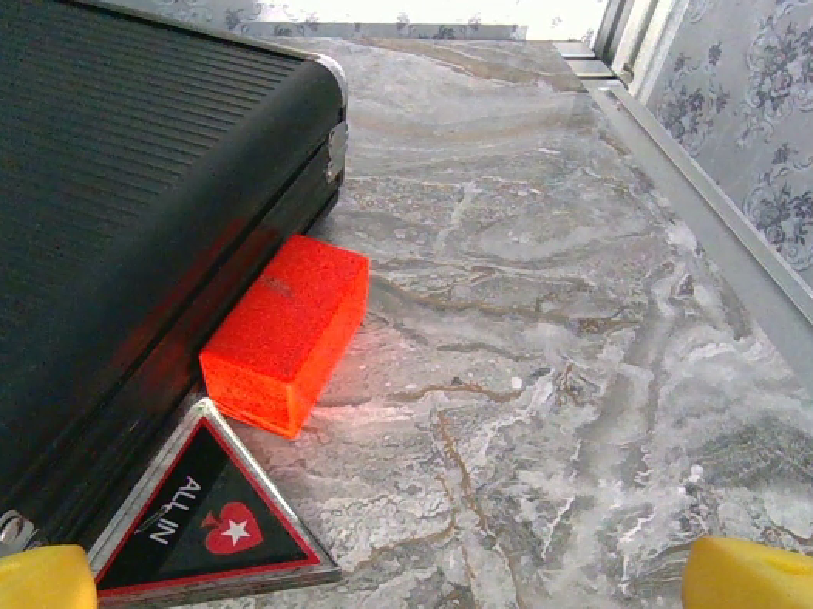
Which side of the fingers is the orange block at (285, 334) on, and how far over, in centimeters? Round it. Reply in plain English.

Compared with the fingertips, the orange block at (285, 334) sits off to the side by 3 cm to the left.

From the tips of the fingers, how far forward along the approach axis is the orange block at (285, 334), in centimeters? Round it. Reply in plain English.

Along where the gripper points, the separation between its tips and the orange block at (285, 334) is 9 cm.

